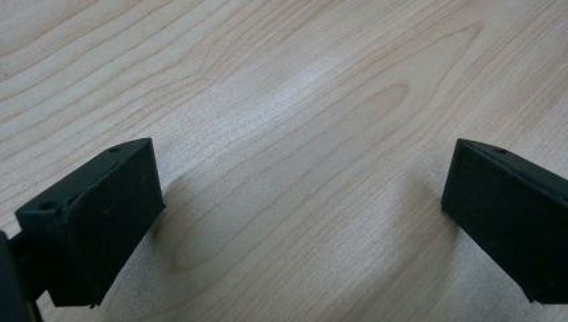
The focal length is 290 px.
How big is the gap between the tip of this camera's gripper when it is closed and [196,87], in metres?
0.04

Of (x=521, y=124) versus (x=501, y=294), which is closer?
(x=501, y=294)

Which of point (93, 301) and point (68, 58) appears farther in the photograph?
point (68, 58)

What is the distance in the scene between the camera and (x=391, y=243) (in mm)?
92

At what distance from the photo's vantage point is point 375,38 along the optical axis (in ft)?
0.40

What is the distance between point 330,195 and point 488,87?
7.8cm

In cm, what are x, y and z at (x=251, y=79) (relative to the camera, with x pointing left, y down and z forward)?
(1.3, -3.2, 11.3)

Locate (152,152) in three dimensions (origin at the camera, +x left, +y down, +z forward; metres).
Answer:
(0.035, -0.002, 0.077)

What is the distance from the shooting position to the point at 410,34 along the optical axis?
123 millimetres

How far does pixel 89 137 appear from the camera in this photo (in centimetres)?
10.4

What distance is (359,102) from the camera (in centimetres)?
11.1

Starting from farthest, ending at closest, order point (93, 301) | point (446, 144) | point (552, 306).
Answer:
point (446, 144) → point (552, 306) → point (93, 301)

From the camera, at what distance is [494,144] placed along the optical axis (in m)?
0.10

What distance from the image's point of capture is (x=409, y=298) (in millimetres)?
87

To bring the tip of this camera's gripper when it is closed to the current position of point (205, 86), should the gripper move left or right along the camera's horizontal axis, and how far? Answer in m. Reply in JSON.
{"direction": "left", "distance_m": 0.035}

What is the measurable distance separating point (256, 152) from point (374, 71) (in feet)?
0.19

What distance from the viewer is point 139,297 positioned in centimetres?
8.6

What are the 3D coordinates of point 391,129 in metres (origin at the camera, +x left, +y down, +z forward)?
(-0.040, -0.012, 0.107)

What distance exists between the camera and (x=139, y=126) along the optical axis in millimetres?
106

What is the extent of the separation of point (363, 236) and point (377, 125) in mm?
41

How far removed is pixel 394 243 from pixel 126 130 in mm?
100

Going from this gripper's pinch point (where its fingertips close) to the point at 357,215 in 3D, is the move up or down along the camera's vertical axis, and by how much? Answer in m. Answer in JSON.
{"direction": "down", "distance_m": 0.022}

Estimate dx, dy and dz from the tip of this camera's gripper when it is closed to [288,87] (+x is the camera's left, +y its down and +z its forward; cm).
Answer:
(0.3, -2.4, 0.5)

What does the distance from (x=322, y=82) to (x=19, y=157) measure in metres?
0.11

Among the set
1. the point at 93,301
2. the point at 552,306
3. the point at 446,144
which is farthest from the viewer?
the point at 446,144

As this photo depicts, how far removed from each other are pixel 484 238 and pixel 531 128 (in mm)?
63
